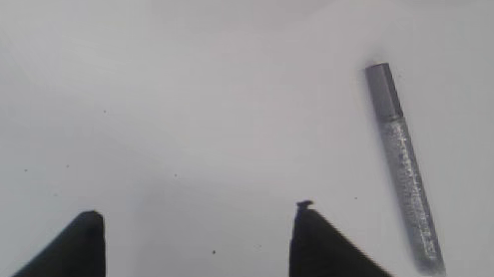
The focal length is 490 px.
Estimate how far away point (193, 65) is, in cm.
26.9
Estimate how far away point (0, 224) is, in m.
0.254
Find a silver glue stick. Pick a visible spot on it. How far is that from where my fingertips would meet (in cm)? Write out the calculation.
Where the fingertips would meet: pixel (199, 245), depth: about 12.0 cm
Silver glue stick: pixel (404, 167), depth: about 28.0 cm
Forward = object depth - fingertip depth = 28.0 - 12.0 = 16.0 cm
Right of the fingertips: about 11.9 cm
Down from the fingertips: about -0.3 cm
Straight-line distance = sqrt(forward^2 + right^2 + down^2) = sqrt(16.0^2 + 11.9^2 + (-0.3)^2) = 19.9 cm
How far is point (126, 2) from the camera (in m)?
0.264
